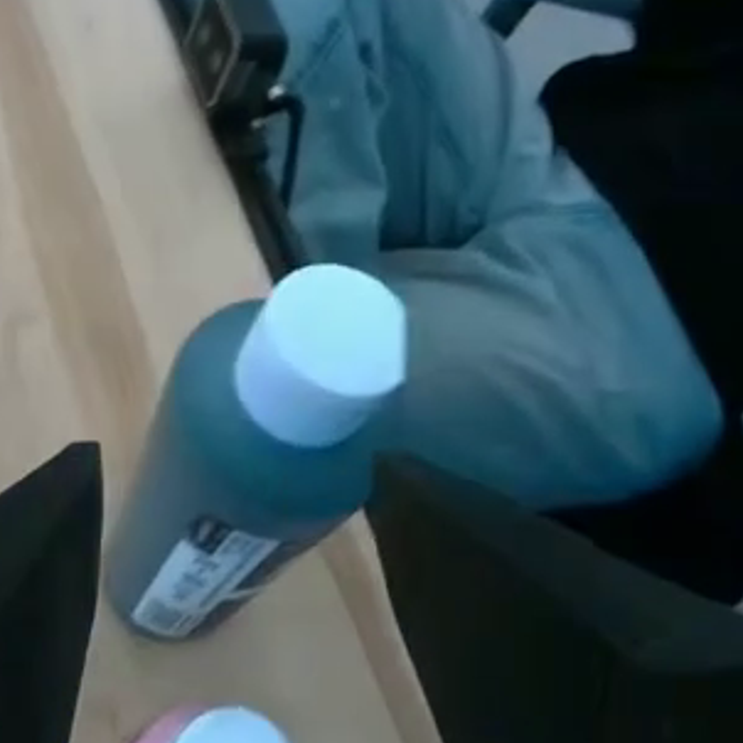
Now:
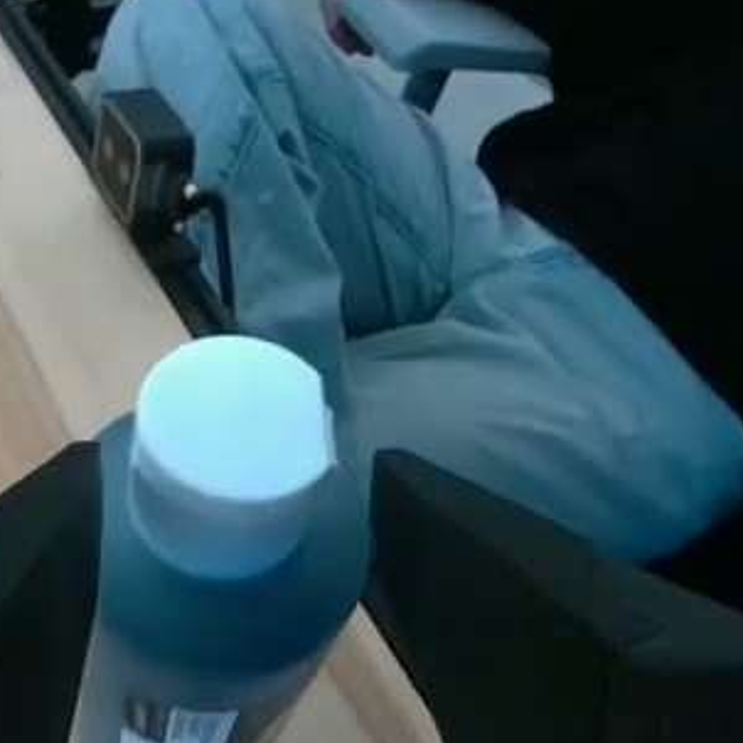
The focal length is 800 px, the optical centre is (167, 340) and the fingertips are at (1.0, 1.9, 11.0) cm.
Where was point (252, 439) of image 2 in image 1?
[345, 348]
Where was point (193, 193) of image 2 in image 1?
[276, 95]
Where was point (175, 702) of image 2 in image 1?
[237, 525]
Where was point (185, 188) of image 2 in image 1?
[271, 89]
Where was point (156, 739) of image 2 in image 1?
[207, 550]
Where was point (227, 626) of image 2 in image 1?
[280, 480]
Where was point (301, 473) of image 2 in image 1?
[372, 383]
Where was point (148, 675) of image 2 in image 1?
[220, 500]
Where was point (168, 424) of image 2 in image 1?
[289, 320]
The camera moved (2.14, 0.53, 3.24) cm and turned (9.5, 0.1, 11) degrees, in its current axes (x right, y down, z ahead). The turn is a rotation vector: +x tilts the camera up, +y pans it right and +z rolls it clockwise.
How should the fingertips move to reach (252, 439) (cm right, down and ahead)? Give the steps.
Same point in image 1: (345, 348)
Lens distortion: small
Corrected for the turn = (345, 348) rotated by (-9.5, -0.1, -11) degrees = (357, 447)
Disparity in x = 357 - 252 = 105 px
Pixels from centre = 357 - 167 = 190 px
Depth = (focal length * move right - pixels from centre * move ahead) / disparity = (800 * 2.14 - 190 * 3.24) / 105 = (1712 - 615.6) / 105 = 1096.4 / 105 = 10.4 cm
Right of the camera = (x - centre x) * depth / focal length = (252 - 167) * 10.4 / 800 = 1.1 cm
Down from the camera = (y - centre y) * depth / focal length = (439 - 340) * 10.4 / 800 = 1.3 cm
Offset = (right, down, depth) - fingertips = (1.1, 1.3, 10.4) - (1.0, 1.9, 11.0) = (0.1, -0.6, -0.6) cm
Between the fingers? yes
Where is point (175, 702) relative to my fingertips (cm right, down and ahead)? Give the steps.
Same point in image 1: (237, 525)
Lens distortion: small
Corrected for the turn = (237, 525) rotated by (-9.5, -0.1, -11) degrees = (288, 653)
Disparity in x = 288 - 175 = 113 px
Pixels from centre = 288 - 167 = 121 px
Depth = (focal length * move right - pixels from centre * move ahead) / disparity = (800 * 2.14 - 121 * 3.24) / 113 = (1712 - 392.04) / 113 = 1319.96 / 113 = 11.7 cm
Right of the camera = (x - centre x) * depth / focal length = (175 - 167) * 11.7 / 800 = 0.1 cm
Down from the camera = (y - centre y) * depth / focal length = (702 - 340) * 11.7 / 800 = 5.3 cm
Offset = (right, down, depth) - fingertips = (0.1, 5.3, 11.7) - (1.0, 1.9, 11.0) = (-0.9, 3.4, 0.7) cm
Between the fingers? no
